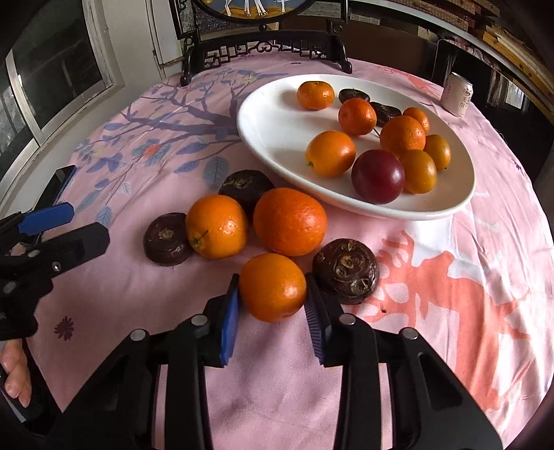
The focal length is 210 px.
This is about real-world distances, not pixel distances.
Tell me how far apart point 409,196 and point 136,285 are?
8.94 inches

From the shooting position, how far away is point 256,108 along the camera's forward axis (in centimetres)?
20.1

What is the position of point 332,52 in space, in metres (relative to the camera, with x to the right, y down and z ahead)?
(0.144, -0.425, 0.379)

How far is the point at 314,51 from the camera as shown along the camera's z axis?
15.03 inches

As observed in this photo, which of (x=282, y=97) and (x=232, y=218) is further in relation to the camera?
(x=282, y=97)

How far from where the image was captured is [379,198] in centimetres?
13.1

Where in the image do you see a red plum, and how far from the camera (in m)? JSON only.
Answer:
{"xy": [377, 176], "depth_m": 0.125}

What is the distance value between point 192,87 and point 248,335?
0.46m

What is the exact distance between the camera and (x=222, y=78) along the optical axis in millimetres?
356

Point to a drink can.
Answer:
(459, 93)

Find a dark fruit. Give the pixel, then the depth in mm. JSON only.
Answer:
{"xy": [345, 266], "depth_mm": 111}

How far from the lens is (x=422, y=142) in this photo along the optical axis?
0.472 ft

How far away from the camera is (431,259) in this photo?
12.6 cm

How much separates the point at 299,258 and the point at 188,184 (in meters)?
0.12

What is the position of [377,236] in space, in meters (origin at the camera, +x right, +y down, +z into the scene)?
(0.075, 0.007, 0.142)

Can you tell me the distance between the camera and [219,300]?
0.10m

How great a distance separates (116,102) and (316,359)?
4.610 ft

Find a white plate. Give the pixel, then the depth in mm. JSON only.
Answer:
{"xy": [270, 114], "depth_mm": 214}

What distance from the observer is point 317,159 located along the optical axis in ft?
0.48

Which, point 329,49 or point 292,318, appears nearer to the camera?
point 292,318
